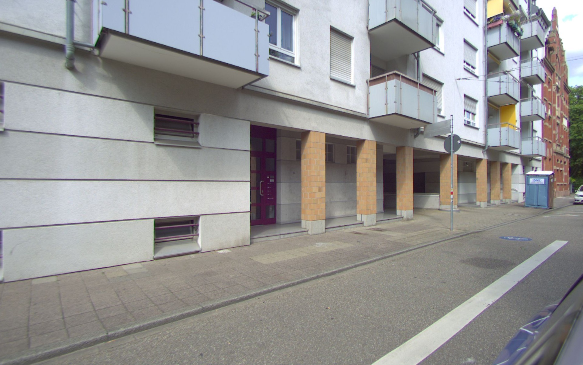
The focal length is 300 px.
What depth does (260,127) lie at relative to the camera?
30.1ft

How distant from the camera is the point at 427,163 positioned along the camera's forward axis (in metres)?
20.1

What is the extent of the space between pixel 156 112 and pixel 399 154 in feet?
30.2

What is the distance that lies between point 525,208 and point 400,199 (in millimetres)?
10414

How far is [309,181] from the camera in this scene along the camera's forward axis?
8.43 m

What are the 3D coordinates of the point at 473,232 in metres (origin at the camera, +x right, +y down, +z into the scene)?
(5.74, 1.60, 9.29)

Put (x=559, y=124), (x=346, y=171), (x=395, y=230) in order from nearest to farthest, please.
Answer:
(x=395, y=230), (x=346, y=171), (x=559, y=124)

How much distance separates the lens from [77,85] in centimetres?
494

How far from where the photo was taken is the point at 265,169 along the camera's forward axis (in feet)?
30.3

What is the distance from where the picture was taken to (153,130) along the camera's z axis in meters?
5.79

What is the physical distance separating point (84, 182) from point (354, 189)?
8.93m

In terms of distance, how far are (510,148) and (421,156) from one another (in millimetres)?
6652

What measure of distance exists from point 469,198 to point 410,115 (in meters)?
12.4

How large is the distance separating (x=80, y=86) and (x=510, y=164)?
24.7 m

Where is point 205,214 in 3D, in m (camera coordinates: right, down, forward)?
(-1.74, 0.72, 6.35)

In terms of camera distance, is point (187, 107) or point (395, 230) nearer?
point (187, 107)

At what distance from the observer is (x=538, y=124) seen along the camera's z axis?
85.7ft

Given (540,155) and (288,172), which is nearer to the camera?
(288,172)

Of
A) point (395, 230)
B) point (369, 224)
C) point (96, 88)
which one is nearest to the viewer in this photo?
point (96, 88)

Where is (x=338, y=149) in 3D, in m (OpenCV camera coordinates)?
(1.85, -1.03, 11.08)

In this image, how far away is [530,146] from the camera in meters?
22.3

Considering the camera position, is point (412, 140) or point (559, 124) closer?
point (412, 140)

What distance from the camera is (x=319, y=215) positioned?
28.0 feet
